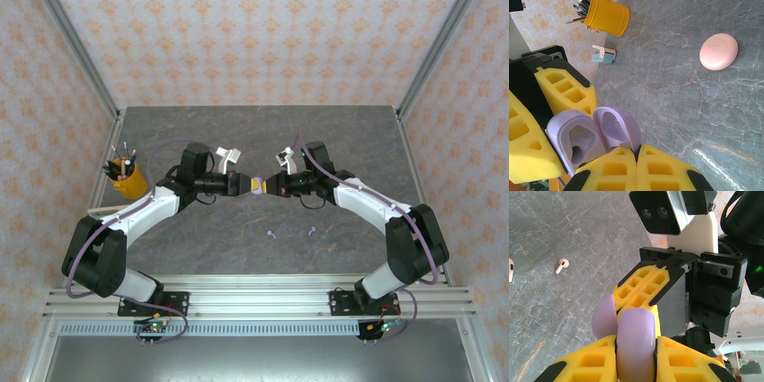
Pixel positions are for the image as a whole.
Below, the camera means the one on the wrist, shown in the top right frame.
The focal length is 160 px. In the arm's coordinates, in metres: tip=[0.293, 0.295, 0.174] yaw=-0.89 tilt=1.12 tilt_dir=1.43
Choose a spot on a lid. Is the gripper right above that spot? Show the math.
Lid: at (616, 128)
Spot straight below the gripper: (748, 144)
Gap right in the picture ≈ 0.004 m
Gap up in the picture ≈ 0.014 m
Picture right, in the arm's axes = (cos(yaw), sin(yaw)) = (cos(-0.89), sin(-0.89)) = (0.629, -0.777)
Picture up, in the arm's axes = (-sin(yaw), cos(yaw)) = (0.777, 0.629)
Move = gap right × picture right + gap up × picture up = 0.004 × (0.629, -0.777) + 0.014 × (0.777, 0.629) = (0.013, 0.006) m
New position = tip + move = (0.293, 0.295) + (0.013, 0.006) = (0.306, 0.301) m
Length of the move = √(0.013² + 0.006²) = 0.014 m
Lined up (within 0.02 m)? 0.014 < 0.02, so yes
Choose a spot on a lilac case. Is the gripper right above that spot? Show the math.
Lilac case: at (578, 141)
Spot straight below the gripper: (748, 144)
Gap right in the picture ≈ -0.008 m
Gap up in the picture ≈ 0.006 m
Picture right, in the arm's axes = (cos(yaw), sin(yaw)) = (cos(-0.89), sin(-0.89)) = (0.629, -0.777)
Picture up, in the arm's axes = (-sin(yaw), cos(yaw)) = (0.777, 0.629)
Move = gap right × picture right + gap up × picture up = -0.008 × (0.629, -0.777) + 0.006 × (0.777, 0.629) = (0.000, 0.010) m
New position = tip + move = (0.293, 0.295) + (0.000, 0.010) = (0.293, 0.305) m
Length of the move = √(0.000² + 0.010²) = 0.010 m
Lined up (within 0.02 m)? 0.010 < 0.02, so yes
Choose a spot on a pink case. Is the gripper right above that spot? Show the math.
Pink case: at (718, 51)
Spot straight below the gripper: (748, 144)
Gap right in the picture ≈ -0.006 m
Gap up in the picture ≈ 0.115 m
Picture right, in the arm's axes = (cos(yaw), sin(yaw)) = (cos(-0.89), sin(-0.89)) = (0.629, -0.777)
Picture up, in the arm's axes = (-sin(yaw), cos(yaw)) = (0.777, 0.629)
Move = gap right × picture right + gap up × picture up = -0.006 × (0.629, -0.777) + 0.115 × (0.777, 0.629) = (0.086, 0.077) m
New position = tip + move = (0.293, 0.295) + (0.086, 0.077) = (0.379, 0.372) m
Length of the move = √(0.086² + 0.077²) = 0.115 m
Lined up (within 0.02 m)? 0.115 ≥ 0.02, so no
